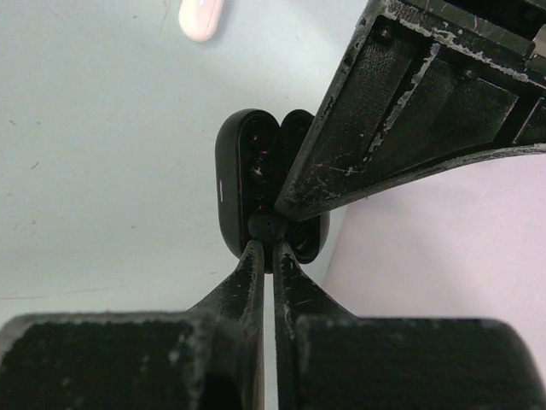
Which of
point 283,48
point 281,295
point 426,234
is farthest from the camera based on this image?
point 426,234

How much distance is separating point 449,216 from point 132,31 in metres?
0.457

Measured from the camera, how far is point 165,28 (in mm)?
357

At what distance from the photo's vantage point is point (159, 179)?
38.8 cm

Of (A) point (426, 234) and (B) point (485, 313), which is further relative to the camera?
(A) point (426, 234)

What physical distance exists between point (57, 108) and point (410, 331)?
1.159ft

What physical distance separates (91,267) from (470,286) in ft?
1.505

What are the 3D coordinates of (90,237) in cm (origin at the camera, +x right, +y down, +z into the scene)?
(-17.7, 3.2, 35.4)

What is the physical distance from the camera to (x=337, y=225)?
627mm

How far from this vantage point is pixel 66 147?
0.322m

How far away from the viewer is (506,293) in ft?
1.486

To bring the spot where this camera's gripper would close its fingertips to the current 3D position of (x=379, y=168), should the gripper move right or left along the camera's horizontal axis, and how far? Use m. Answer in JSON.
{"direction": "right", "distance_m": 0.041}

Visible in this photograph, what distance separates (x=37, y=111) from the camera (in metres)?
0.302

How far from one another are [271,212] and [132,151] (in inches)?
10.25

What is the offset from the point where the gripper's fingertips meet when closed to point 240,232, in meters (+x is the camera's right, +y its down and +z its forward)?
(-0.012, -0.006, 0.000)

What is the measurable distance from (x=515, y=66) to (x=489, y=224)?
0.438 m

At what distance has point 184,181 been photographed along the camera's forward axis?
40.9 cm

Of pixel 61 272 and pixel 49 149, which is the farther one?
pixel 61 272

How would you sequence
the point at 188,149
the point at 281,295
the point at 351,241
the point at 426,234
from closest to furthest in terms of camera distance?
the point at 281,295, the point at 188,149, the point at 426,234, the point at 351,241

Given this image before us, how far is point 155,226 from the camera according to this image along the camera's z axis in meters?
0.398

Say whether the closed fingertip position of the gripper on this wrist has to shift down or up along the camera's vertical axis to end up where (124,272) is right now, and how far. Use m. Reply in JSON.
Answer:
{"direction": "down", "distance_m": 0.054}

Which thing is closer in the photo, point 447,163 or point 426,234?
point 447,163

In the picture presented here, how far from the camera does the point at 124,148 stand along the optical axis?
1.170 ft

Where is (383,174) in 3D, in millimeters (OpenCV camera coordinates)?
(41, -11, 137)

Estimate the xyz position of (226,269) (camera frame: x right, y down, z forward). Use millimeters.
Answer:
(-61, 84, 479)

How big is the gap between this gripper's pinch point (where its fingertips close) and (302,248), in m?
0.015

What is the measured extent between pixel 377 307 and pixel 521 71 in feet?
1.648
